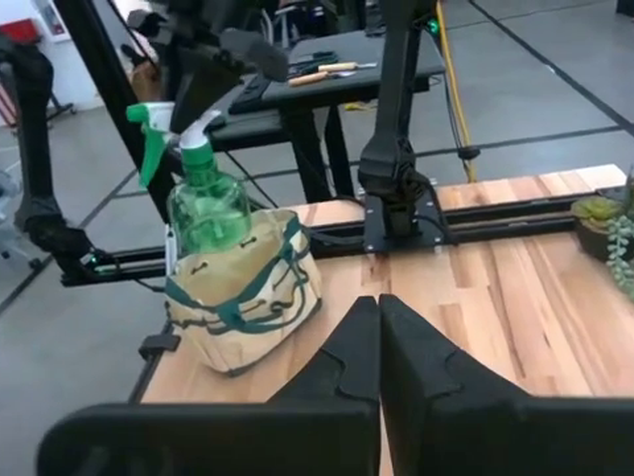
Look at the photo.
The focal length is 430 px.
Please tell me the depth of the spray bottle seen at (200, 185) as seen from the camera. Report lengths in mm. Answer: Approximately 447 millimeters
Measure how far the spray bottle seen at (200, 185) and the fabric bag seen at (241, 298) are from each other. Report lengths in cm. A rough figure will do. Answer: Approximately 13 centimeters
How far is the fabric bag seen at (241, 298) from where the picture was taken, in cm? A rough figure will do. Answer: Approximately 48 centimeters
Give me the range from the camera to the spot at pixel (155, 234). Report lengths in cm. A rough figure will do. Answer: Approximately 271 centimeters
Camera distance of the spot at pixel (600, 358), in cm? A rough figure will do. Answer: Approximately 47 centimeters
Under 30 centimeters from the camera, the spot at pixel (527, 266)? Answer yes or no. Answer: No
